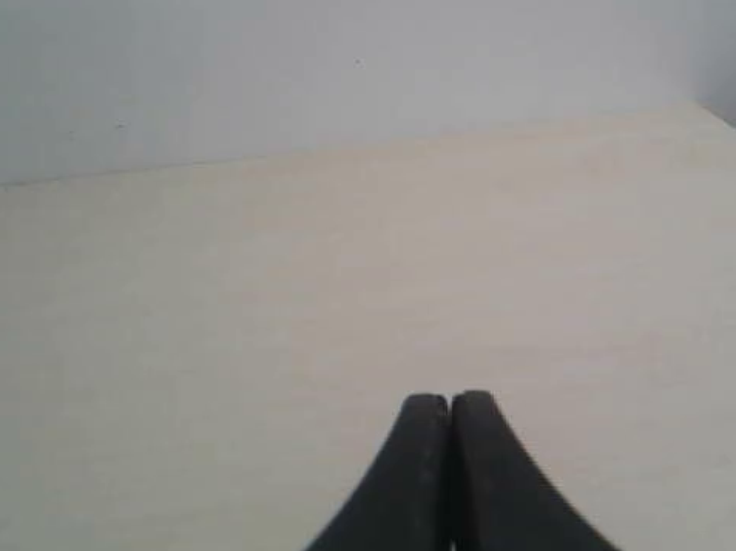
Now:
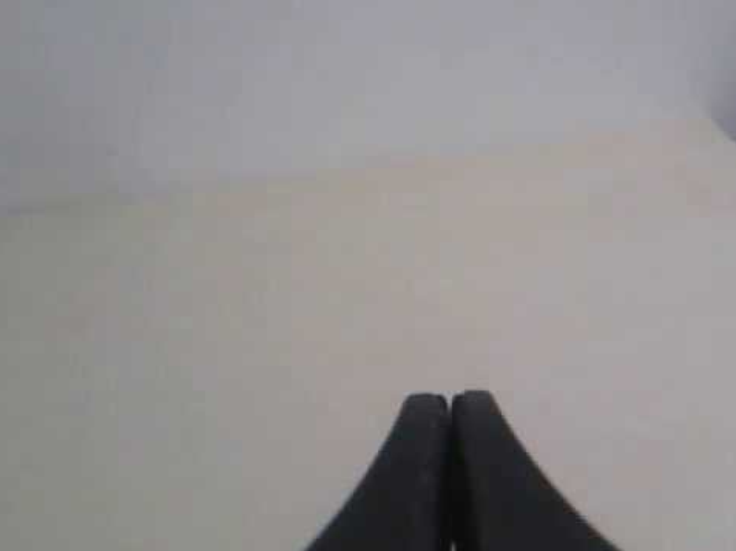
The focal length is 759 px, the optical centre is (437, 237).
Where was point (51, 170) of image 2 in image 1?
[58, 144]
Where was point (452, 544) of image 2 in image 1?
on the gripper
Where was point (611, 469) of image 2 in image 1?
[605, 365]
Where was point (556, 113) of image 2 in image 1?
[546, 98]
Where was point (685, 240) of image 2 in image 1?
[674, 192]
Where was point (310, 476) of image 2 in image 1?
[302, 378]
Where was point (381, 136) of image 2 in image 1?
[378, 118]
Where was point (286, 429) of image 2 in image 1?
[279, 342]
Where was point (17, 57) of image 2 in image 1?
[32, 27]
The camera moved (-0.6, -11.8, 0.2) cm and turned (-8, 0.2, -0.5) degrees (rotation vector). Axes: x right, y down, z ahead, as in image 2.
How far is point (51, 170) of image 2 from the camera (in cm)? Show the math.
Same point in image 1: (58, 144)
Lens distortion: small
Corrected for the turn = (58, 144) rotated by (8, -0.2, 0.5) degrees = (45, 30)
Shift in y = 30 − 170 = -140 px
Pixels from centre = 30 − 237 = -207 px
Depth = (focal length × move down − pixels from centre × move ahead) / shift = (759 × (-11.8) − (-207) × 0.2) / (-140) = (-8956.2 − (-41.4)) / (-140) = -8914.8 / (-140) = 63.7 cm
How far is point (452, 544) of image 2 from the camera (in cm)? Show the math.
Same point in image 1: it moves with the camera, so can't triangulate
Estimated depth ≈ 10.6 cm
